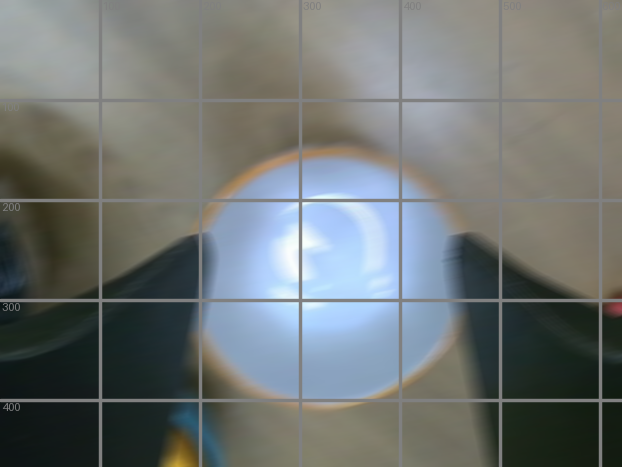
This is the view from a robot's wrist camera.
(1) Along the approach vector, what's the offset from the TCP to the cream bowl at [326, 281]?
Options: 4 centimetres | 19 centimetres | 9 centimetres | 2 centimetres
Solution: 4 centimetres
